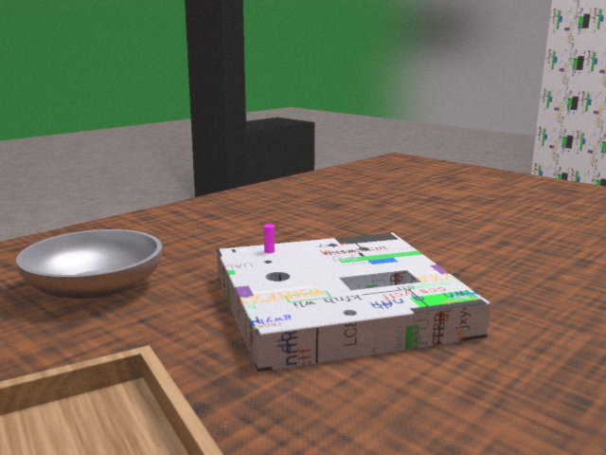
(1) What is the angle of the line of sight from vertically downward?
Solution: 72 deg.
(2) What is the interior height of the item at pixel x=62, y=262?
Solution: 0.9in.
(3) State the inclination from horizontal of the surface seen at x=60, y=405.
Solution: 1 deg.
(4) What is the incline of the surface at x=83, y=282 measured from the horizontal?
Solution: 83 deg.
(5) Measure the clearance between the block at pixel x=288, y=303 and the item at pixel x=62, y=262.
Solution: 1.4in.
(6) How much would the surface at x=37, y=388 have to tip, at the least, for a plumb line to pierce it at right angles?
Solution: 90 deg.
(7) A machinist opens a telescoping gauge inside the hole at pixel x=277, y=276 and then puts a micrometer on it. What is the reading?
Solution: 0.6in.
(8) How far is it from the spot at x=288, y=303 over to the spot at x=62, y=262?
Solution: 6.9in.
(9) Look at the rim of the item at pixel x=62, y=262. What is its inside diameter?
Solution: 3.2in.
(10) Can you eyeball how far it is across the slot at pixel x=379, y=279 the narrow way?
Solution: 0.8in.
